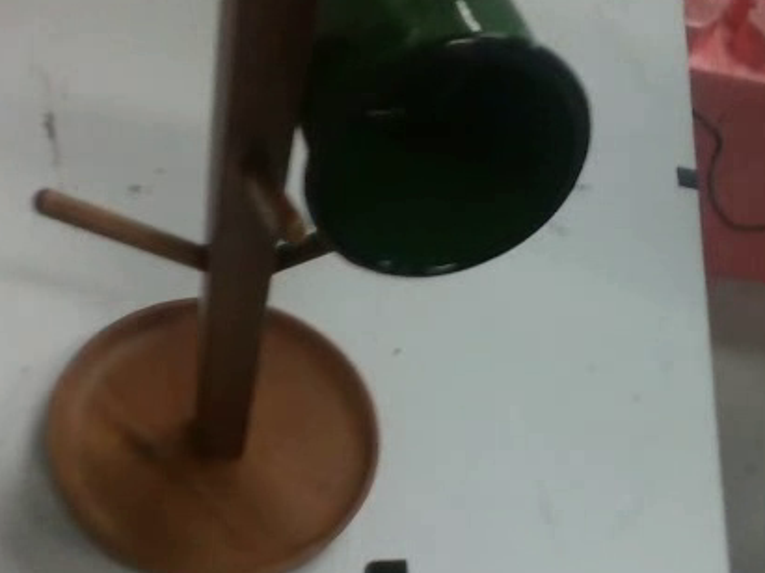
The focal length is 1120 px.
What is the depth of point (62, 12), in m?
0.675
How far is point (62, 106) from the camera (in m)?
0.635
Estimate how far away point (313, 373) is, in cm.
56.6
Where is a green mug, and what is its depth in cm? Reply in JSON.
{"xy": [438, 129], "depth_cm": 40.6}
